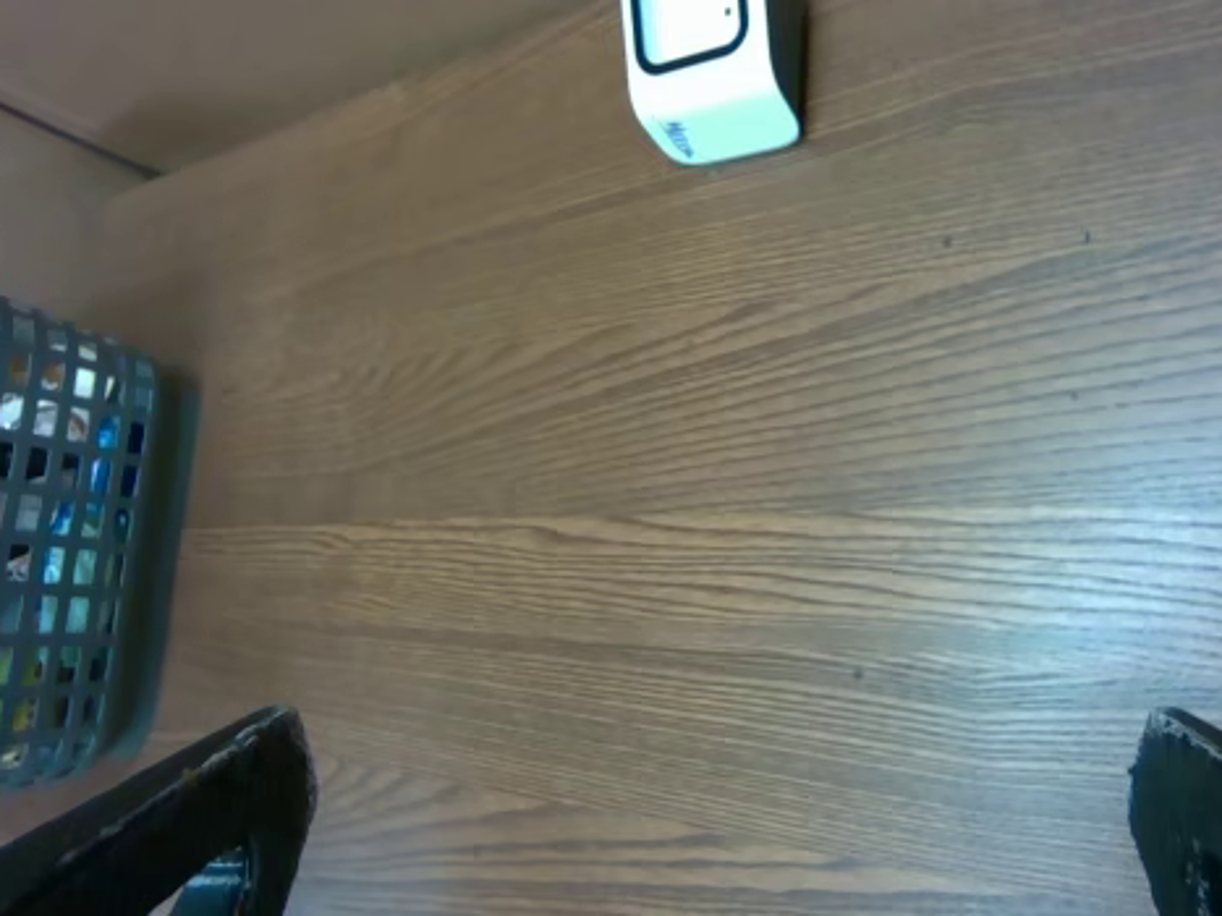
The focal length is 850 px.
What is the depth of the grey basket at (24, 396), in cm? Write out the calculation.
True size ≈ 35.0 cm
Opposite edges: (24, 310), (24, 783)
Size in the image = 783 − 310 = 473 px
Depth = focal length × true size ÷ size in the image = 850 × 35.0 ÷ 473 = 62.9 cm
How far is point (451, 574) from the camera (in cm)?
56.0
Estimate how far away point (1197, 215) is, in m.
0.38
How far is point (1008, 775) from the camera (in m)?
0.37
